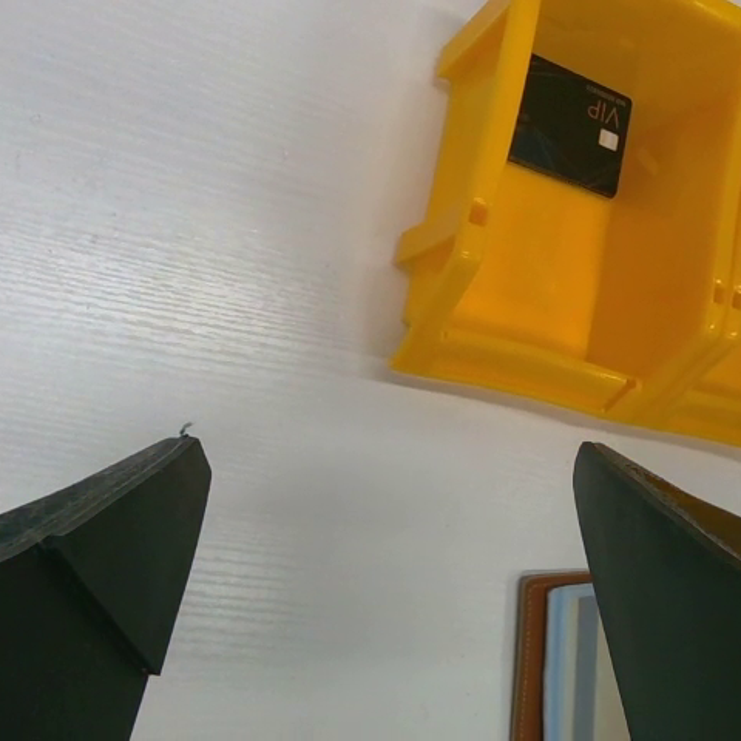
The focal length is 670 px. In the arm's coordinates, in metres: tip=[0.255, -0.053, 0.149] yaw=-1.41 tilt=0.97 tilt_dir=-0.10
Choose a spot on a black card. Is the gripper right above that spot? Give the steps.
Black card: pixel (571, 127)
Where the gripper would land: (281, 427)
Gap right in the image ≈ 0.138 m
Gap up in the image ≈ 0.146 m
Image right, in the arm's axes = (cos(yaw), sin(yaw)) = (cos(-1.41), sin(-1.41)) = (0.160, -0.987)
Image up, in the arm's axes = (-sin(yaw), cos(yaw)) = (0.987, 0.160)
Move = gap right × image right + gap up × image up = 0.138 × (0.160, -0.987) + 0.146 × (0.987, 0.160) = (0.166, -0.113) m
Target = tip + move = (0.255, -0.053) + (0.166, -0.113) = (0.421, -0.166) m
Length of the move = √(0.166² + (-0.113)²) = 0.201 m
Lined up (within 0.02 m)? 0.201 ≥ 0.02, so no
